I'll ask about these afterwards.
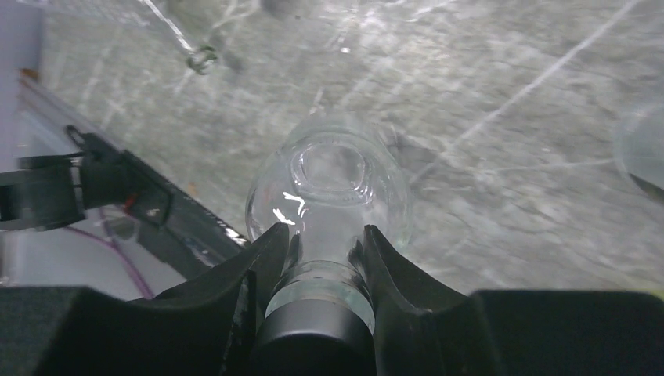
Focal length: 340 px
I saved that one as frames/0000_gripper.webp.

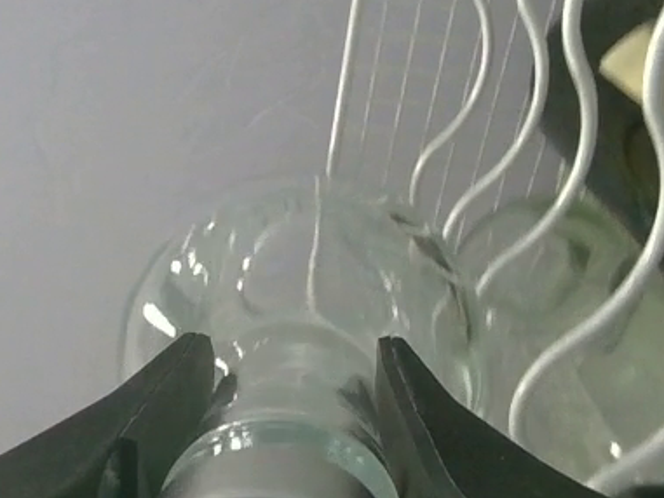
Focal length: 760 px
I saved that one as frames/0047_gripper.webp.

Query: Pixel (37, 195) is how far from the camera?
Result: 0.449m
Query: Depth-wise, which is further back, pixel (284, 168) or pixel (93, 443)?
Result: pixel (284, 168)
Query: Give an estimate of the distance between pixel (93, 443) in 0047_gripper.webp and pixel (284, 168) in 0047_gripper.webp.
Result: 0.388m
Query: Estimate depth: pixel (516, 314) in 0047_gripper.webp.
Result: 0.325m
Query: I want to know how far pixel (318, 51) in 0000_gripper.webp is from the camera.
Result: 0.348m
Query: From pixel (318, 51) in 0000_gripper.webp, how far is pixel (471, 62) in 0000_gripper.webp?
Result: 0.149m
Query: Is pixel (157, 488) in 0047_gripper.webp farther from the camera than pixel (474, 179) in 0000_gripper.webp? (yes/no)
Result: no
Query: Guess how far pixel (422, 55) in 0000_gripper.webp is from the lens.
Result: 0.306m
